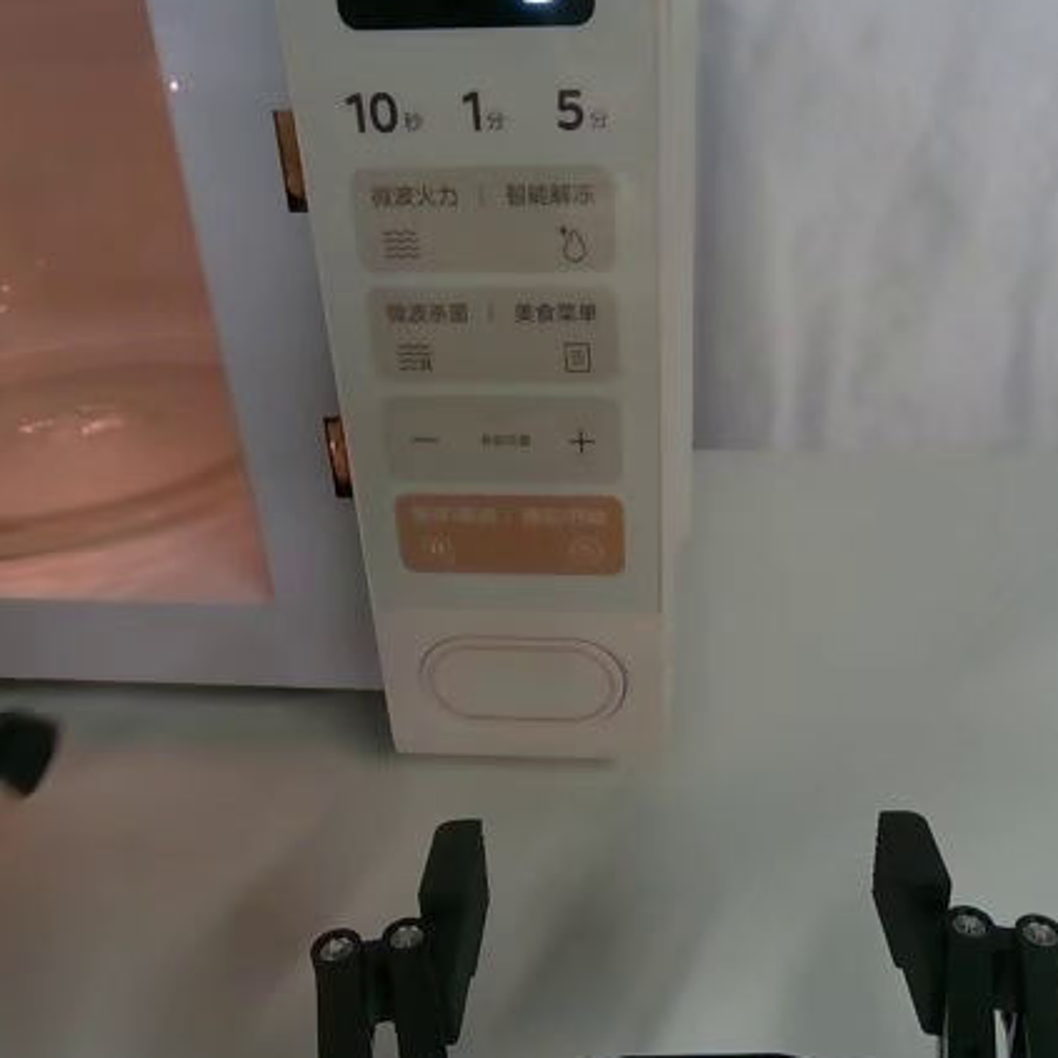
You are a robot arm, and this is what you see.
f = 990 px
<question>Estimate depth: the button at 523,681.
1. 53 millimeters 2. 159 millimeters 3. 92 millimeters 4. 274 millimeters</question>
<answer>4</answer>
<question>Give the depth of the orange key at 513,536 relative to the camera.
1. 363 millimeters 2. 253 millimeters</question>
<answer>2</answer>
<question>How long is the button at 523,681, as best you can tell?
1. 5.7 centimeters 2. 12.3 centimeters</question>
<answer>1</answer>
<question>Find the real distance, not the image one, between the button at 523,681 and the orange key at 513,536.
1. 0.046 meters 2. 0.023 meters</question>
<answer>1</answer>
